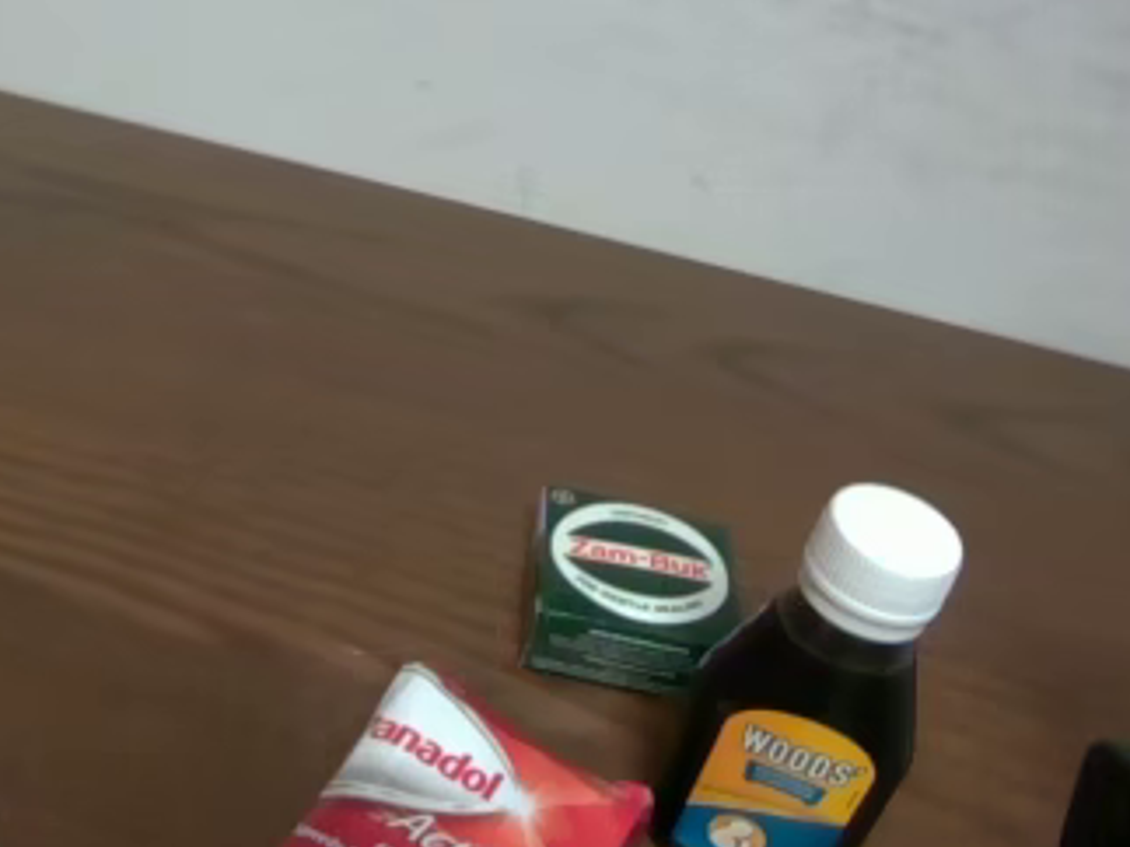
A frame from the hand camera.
<question>Moving the small green box located at (638, 600) so it sits at the white cap located at (879, 575): farther from the camera, or closer to the camera?
1. closer
2. farther</question>
<answer>1</answer>
<question>The small green box located at (638, 600) is the target. Which way does the white cap located at (879, 575) have to move in the image to reach it, right or left?
1. left
2. right</question>
<answer>1</answer>
<question>Is the 50 millimetres finger gap wide enough to fit the white cap located at (879, 575)?
1. Yes
2. No</question>
<answer>1</answer>
